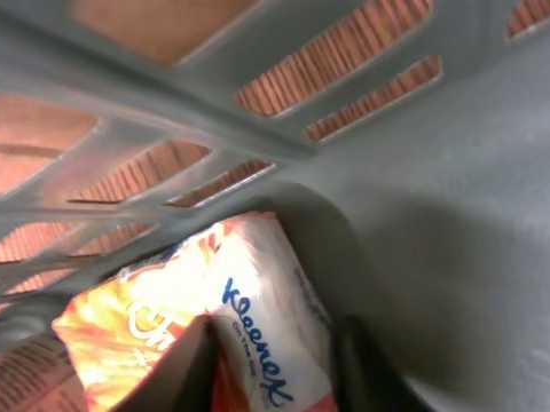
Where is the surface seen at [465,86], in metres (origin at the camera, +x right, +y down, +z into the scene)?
(0.043, -0.027, 0.085)

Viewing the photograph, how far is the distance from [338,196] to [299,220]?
1.3 cm

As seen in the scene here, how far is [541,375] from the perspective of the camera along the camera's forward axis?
8.3 cm

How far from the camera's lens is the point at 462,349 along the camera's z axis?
0.090 meters

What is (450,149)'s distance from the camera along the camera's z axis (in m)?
0.087

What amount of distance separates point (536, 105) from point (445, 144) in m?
0.019

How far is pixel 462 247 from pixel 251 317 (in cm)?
5.2

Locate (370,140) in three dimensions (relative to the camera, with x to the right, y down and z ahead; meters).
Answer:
(0.024, -0.017, 0.094)

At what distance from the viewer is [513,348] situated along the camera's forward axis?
85 mm

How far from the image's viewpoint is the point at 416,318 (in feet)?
0.306

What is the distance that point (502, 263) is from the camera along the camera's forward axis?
85 millimetres

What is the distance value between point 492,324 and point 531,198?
3.0cm

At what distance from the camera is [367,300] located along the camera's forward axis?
0.321 feet

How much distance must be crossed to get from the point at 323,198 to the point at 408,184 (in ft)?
0.071

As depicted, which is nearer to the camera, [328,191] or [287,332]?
[287,332]

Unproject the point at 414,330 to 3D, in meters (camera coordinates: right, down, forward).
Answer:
(0.035, 0.031, 0.094)

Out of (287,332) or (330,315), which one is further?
(330,315)

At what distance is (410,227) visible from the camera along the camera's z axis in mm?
92

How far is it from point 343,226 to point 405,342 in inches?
1.31

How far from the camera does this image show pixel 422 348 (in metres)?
0.093
